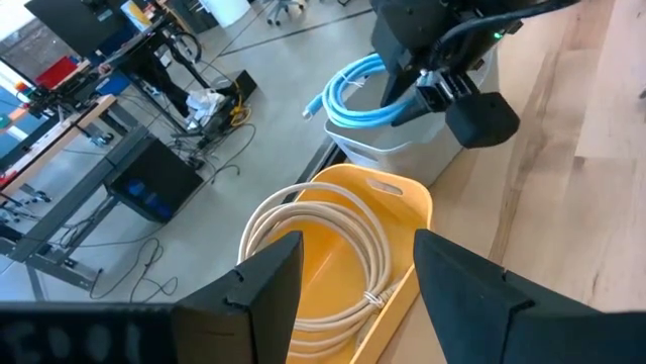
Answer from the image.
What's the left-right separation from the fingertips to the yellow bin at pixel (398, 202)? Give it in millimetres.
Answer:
Maybe 62 mm to the right.
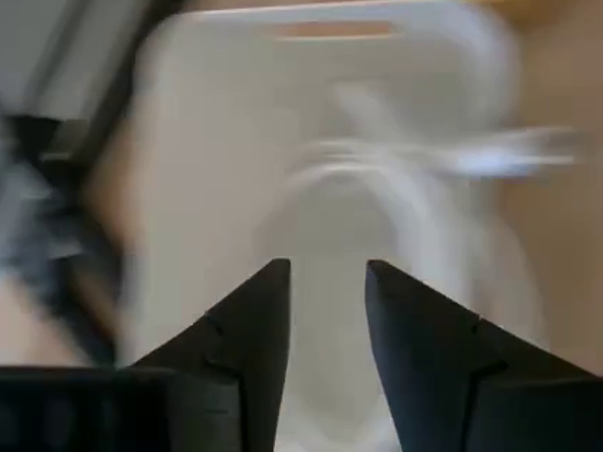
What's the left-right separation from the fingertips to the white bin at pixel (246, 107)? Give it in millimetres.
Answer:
Maybe 25 mm to the left.
